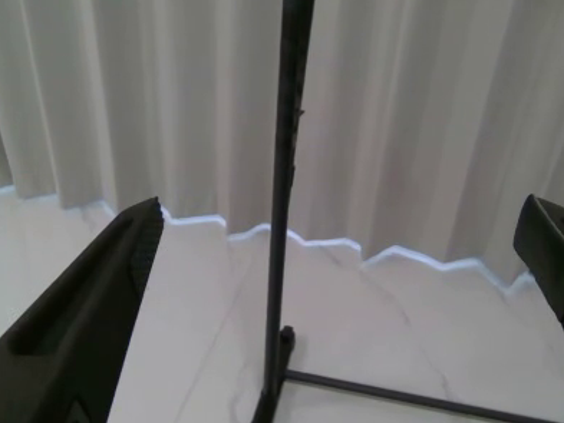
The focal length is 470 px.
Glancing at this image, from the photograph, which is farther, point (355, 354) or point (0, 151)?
point (0, 151)

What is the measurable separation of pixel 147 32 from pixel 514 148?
1025 millimetres

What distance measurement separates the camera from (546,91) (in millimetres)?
1115

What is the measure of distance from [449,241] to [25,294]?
114.9 centimetres

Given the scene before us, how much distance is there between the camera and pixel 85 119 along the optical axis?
1.414 metres

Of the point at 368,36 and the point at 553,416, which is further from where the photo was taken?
the point at 368,36

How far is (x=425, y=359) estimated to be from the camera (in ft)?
3.496

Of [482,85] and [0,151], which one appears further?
[0,151]

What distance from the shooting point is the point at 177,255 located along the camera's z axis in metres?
1.336

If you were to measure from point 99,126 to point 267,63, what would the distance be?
0.547 m

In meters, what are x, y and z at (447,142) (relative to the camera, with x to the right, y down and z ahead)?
(0.447, -0.185, 1.241)

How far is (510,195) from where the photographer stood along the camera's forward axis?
126.0 centimetres

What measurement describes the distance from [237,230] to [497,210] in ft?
2.525

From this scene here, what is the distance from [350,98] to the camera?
1.231m

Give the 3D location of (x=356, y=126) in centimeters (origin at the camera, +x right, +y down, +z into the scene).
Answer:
(20.7, -23.0, 127.3)

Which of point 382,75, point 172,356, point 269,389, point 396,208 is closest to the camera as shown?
point 269,389

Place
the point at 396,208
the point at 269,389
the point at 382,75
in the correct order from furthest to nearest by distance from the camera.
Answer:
1. the point at 396,208
2. the point at 382,75
3. the point at 269,389

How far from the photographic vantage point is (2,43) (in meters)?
1.327

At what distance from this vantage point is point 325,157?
1314mm

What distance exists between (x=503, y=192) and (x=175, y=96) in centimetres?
95.2

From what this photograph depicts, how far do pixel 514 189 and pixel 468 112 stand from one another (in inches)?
10.19

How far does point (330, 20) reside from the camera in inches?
45.12

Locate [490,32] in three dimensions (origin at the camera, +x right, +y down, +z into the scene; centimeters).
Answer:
(49.3, -42.4, 108.5)
